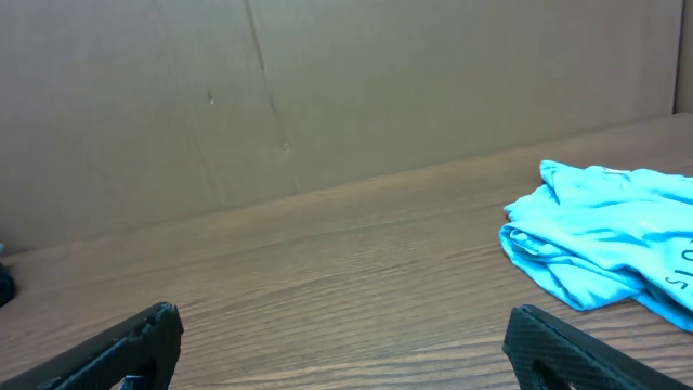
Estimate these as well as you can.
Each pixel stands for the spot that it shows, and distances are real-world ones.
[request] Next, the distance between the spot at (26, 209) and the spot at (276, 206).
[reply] Approx. 0.487 m.
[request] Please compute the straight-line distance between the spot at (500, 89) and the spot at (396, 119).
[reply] Approx. 0.178 m.
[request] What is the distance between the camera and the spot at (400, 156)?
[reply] Approx. 0.628 m.
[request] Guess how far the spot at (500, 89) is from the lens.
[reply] Approx. 0.583 m.
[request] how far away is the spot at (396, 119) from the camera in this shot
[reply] Approx. 0.602 m.
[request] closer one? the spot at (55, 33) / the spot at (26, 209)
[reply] The spot at (55, 33).
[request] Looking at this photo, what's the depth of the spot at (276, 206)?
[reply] Approx. 0.623 m.
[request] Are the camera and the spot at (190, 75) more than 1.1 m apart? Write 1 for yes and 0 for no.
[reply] 0
